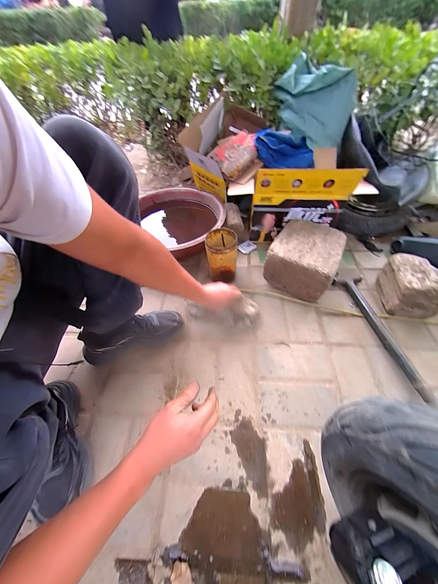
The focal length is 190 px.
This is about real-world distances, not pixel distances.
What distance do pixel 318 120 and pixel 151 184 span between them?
915mm

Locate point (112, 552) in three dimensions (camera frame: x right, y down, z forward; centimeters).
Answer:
(-19.1, 46.8, 34.6)

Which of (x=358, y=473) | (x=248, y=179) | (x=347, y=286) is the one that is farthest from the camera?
(x=248, y=179)

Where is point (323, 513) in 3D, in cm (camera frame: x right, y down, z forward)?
(19.6, 41.5, 36.1)

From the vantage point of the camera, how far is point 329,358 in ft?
1.705

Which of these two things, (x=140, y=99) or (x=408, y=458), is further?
(x=140, y=99)

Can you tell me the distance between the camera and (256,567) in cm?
32.9

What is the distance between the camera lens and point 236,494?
381mm

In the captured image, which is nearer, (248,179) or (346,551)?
(346,551)

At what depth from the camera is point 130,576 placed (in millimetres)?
329

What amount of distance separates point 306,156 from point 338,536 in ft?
3.120

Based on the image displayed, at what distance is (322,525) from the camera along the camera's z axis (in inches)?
13.86

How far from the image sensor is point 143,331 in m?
0.510

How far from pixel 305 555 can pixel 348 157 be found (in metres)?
1.046

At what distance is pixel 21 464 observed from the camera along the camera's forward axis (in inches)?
6.28

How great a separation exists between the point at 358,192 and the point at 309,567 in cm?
90.7

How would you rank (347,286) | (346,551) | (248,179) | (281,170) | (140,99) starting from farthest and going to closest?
(140,99) > (248,179) > (347,286) > (281,170) > (346,551)

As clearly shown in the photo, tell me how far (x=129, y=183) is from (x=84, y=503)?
0.441 metres

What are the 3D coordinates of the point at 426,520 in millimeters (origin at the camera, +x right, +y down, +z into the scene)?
(200, 220, 186)

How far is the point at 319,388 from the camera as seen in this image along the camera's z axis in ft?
1.570

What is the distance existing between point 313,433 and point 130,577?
0.412 metres

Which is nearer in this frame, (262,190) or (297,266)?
(297,266)

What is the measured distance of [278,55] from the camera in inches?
30.00
